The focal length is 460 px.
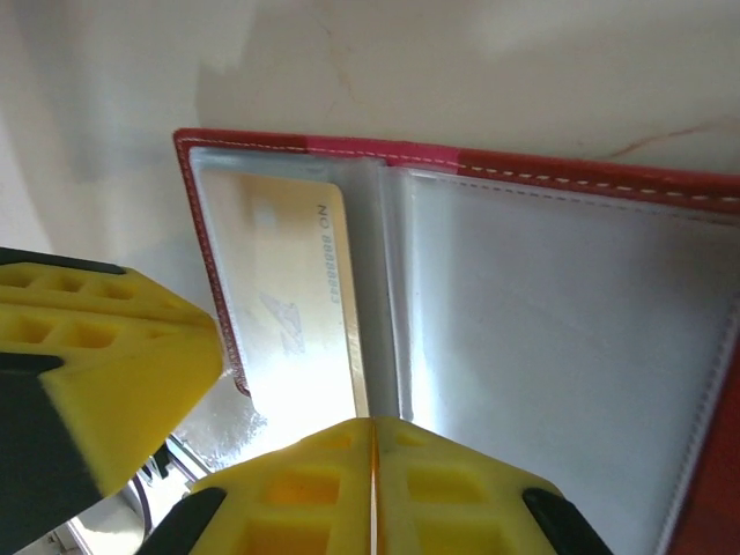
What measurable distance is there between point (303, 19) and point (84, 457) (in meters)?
0.106

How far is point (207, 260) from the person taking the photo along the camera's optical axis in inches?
6.06

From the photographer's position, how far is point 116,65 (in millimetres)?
160

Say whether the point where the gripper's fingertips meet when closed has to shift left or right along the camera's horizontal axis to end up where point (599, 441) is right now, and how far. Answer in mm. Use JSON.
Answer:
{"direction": "right", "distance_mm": 40}

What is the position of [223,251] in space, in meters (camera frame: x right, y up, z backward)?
(-0.043, 0.008, -0.135)

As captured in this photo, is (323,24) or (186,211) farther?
(186,211)

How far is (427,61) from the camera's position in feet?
0.266

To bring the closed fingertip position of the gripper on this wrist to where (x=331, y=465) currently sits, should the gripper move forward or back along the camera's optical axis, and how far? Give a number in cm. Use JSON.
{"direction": "back", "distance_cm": 2.3}

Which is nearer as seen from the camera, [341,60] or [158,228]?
[341,60]

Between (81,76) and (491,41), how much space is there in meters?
0.182

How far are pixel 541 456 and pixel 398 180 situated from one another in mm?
62

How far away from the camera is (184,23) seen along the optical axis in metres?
0.124

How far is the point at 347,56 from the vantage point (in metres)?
0.092

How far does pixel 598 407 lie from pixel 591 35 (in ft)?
0.194

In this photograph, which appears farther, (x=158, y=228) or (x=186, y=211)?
(x=158, y=228)

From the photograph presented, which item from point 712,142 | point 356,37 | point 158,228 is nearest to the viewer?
point 712,142

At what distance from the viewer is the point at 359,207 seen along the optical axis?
9.5 cm

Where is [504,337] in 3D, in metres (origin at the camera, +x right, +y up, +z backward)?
(0.026, -0.011, -0.085)

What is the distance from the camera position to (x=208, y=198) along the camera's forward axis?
12.8cm

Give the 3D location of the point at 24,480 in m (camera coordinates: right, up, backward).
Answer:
(-0.074, -0.044, -0.097)

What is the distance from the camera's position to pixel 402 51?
0.273ft

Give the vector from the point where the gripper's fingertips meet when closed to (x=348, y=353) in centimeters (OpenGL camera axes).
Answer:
(-0.6, 1.5, -1.9)

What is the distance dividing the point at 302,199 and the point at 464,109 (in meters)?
0.040

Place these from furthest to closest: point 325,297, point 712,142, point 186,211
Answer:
point 186,211 > point 325,297 > point 712,142

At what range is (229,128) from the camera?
0.424 feet

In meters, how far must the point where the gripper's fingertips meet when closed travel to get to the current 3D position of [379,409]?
0.025

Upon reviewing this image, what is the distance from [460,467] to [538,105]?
5.8 centimetres
